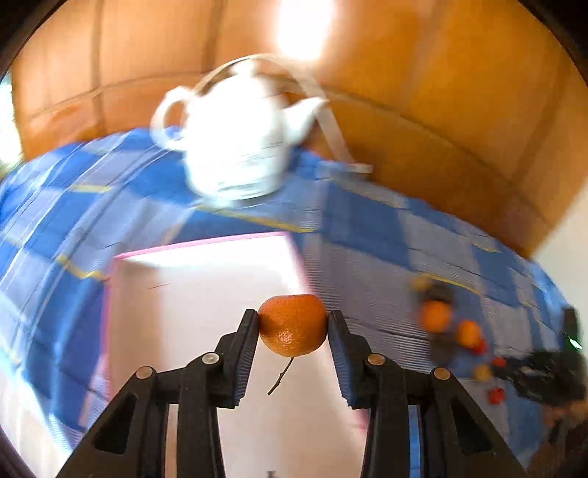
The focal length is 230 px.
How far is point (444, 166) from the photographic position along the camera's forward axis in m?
0.39

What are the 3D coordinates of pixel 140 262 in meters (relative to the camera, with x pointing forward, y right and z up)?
(0.200, -0.160, -0.007)

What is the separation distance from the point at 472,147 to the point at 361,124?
262 mm

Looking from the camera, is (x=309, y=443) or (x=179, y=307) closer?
(x=309, y=443)

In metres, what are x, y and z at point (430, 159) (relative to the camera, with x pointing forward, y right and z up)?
(0.388, 0.297, 0.207)

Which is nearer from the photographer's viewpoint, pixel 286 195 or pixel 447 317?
pixel 447 317

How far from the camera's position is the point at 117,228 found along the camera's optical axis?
0.23 m

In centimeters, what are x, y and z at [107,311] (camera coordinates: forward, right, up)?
(14.8, -16.7, -5.0)

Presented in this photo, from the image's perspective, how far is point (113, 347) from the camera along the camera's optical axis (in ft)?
0.46

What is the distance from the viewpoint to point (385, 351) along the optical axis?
0.688 ft

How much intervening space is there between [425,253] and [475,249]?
0.21 metres

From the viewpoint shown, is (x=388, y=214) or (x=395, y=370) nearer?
(x=395, y=370)

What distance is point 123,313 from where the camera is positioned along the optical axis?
0.17 m

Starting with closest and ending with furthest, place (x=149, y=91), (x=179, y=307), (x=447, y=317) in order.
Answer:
(x=179, y=307) → (x=447, y=317) → (x=149, y=91)

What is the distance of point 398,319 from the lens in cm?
24.0

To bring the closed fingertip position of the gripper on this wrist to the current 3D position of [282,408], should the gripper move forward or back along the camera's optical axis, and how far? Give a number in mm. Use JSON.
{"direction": "forward", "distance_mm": 27}

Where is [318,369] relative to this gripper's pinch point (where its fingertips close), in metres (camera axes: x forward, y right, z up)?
(0.053, 0.023, -0.067)

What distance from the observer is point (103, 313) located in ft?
0.53

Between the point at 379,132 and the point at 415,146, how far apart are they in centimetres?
8.5

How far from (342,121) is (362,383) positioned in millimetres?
439

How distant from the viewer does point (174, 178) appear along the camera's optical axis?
31.9 centimetres

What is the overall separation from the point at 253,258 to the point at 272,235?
3.4cm

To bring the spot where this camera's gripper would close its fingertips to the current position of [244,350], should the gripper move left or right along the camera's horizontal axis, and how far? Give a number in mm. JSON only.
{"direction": "left", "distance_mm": 18}

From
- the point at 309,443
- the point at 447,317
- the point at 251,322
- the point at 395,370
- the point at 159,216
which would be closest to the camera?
the point at 395,370

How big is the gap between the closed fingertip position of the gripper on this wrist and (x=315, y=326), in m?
0.03

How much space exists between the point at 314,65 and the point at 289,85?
2.46 inches

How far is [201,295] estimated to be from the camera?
209 mm
